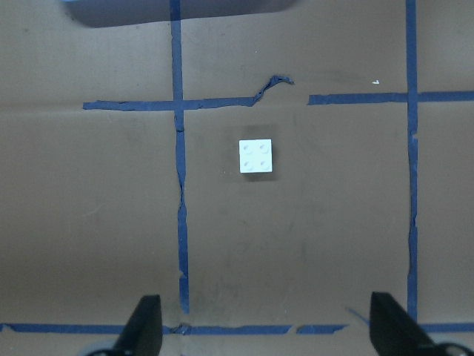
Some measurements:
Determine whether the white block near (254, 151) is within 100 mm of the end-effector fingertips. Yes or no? no
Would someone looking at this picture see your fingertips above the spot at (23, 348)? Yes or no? yes
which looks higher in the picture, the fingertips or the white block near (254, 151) the white block near (254, 151)
